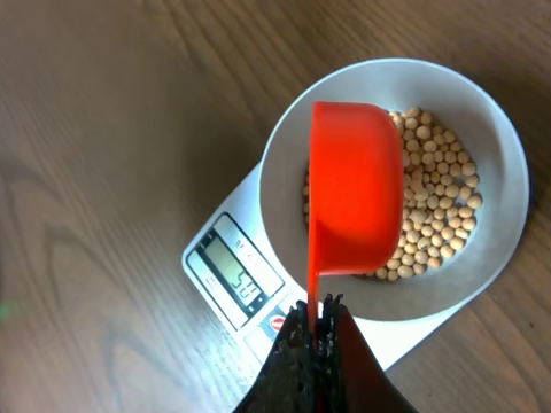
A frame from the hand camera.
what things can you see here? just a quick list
orange scoop, bowl of round beige beans, digital scale, dark gripper, wooden surface
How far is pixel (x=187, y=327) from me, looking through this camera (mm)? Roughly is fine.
around 302 millimeters
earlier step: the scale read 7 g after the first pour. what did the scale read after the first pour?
it read 7 g after the first pour.
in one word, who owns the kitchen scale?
unknown
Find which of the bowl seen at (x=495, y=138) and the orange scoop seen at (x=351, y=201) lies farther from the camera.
the bowl
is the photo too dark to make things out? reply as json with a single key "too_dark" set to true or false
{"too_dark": false}
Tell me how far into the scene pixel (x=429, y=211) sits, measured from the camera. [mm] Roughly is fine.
around 189 millimeters
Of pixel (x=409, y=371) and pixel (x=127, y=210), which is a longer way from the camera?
pixel (x=127, y=210)
